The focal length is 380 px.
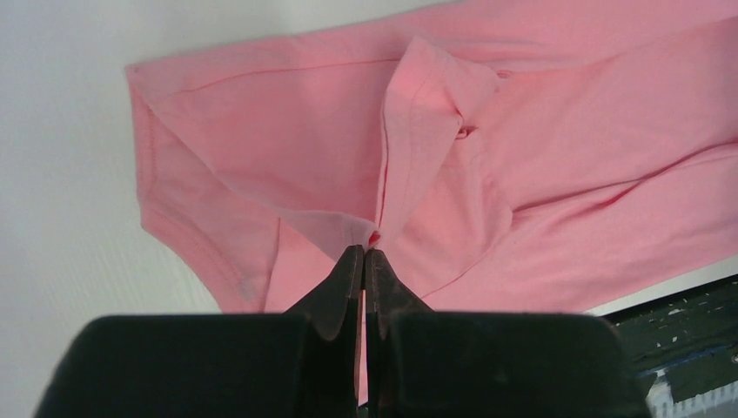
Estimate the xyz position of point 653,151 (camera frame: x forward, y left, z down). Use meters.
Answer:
(0.292, -0.224, -0.045)

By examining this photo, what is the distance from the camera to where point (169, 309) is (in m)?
0.255

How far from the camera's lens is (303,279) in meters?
0.265

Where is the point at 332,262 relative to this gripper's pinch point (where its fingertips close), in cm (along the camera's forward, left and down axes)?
(11.7, 2.2, 1.9)

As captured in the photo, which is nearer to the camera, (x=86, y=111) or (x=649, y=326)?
(x=86, y=111)

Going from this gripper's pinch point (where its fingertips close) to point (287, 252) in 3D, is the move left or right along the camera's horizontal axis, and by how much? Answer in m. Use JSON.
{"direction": "left", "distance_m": 0.053}

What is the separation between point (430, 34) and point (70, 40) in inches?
8.32

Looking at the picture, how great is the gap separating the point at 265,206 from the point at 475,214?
0.150 m

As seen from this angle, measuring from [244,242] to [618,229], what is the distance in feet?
0.947

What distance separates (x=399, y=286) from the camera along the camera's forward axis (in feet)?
0.335

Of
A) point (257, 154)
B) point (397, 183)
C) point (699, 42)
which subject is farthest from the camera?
point (699, 42)

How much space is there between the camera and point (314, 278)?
0.875 feet

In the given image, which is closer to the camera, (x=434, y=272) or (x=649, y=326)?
(x=434, y=272)

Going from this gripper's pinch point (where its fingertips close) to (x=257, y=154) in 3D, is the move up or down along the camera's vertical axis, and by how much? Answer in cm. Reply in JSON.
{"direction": "up", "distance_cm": 5.4}

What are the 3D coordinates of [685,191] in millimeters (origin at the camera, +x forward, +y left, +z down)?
(303, -258, -15)

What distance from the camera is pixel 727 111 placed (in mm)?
296

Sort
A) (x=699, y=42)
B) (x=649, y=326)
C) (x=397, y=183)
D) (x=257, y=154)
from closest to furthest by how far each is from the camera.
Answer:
(x=397, y=183) → (x=257, y=154) → (x=699, y=42) → (x=649, y=326)

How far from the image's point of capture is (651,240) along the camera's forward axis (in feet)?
1.013

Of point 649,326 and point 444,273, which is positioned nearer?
point 444,273

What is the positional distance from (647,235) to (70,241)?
42.4 centimetres

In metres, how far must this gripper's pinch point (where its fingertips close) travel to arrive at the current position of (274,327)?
0.116

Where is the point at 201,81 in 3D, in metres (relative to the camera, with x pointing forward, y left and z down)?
(0.224, 0.101, -0.077)

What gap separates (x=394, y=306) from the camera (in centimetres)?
8.7

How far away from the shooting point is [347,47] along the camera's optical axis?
235mm

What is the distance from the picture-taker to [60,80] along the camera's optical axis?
0.701ft

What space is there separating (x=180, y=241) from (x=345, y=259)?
16.3 cm

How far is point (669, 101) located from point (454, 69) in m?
0.186
